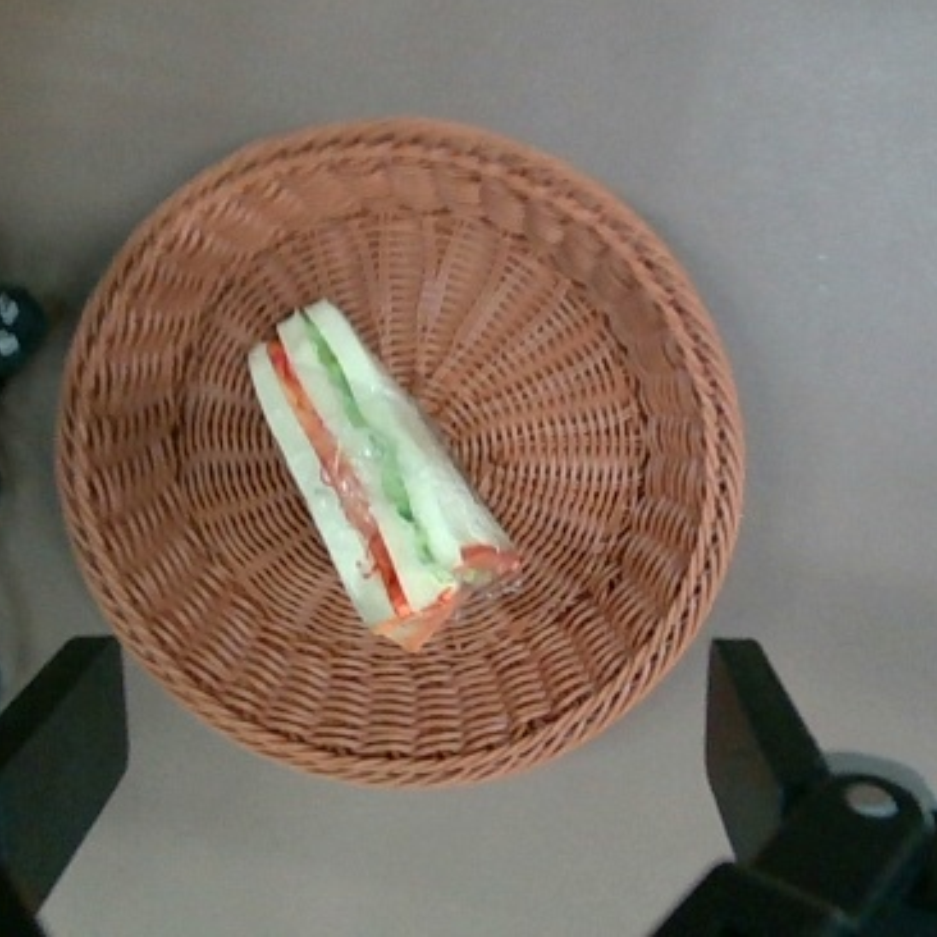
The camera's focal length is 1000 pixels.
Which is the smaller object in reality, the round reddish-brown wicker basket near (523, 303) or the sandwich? The sandwich.
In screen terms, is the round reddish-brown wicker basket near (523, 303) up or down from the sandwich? Up.
